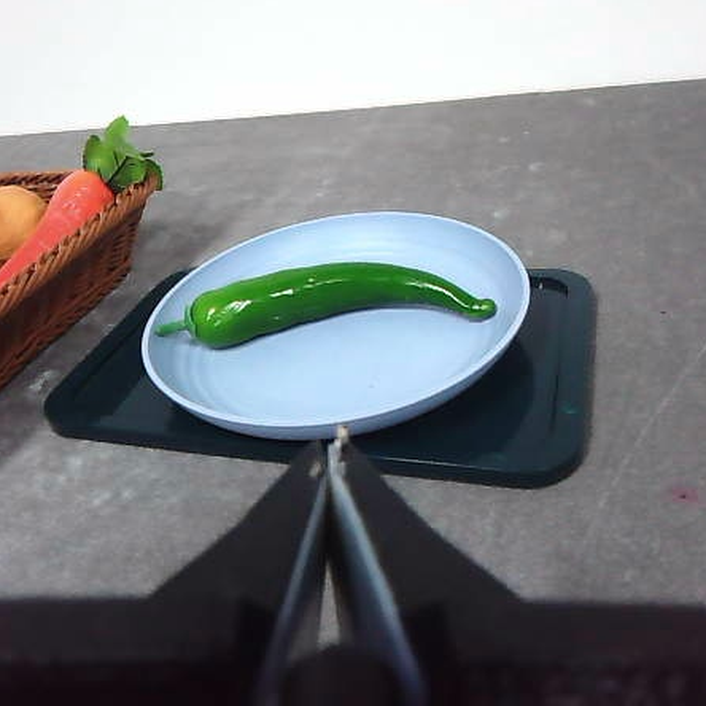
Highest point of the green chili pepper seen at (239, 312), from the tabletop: 3.4 cm
